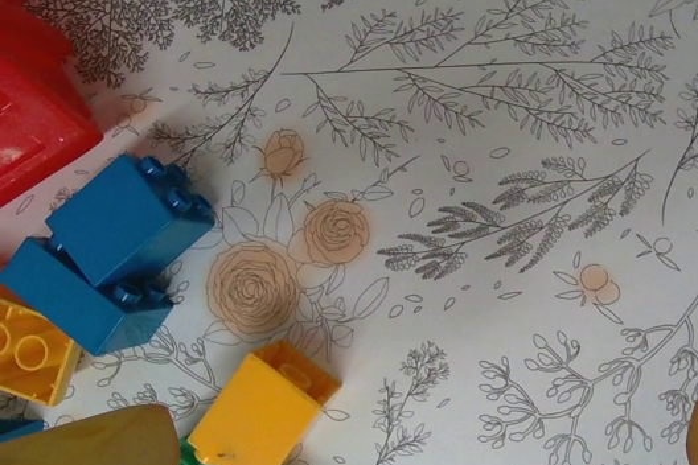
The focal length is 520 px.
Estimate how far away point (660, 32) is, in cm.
20.6
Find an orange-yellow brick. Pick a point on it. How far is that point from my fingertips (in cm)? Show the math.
Where the fingertips would meet: pixel (433, 427), depth ≈ 9.3 cm
Orange-yellow brick: pixel (265, 416), depth ≈ 17.5 cm
Forward = object depth - fingertip depth = 17.5 - 9.3 = 8.2 cm
Right of the fingertips ≈ -5.6 cm
Down from the fingertips ≈ 2.8 cm
Straight-line distance = sqrt(forward^2 + right^2 + down^2) = sqrt(8.2^2 + (-5.6)^2 + 2.8^2) = 10.3 cm
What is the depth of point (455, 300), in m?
0.205
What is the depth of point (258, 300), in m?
0.210
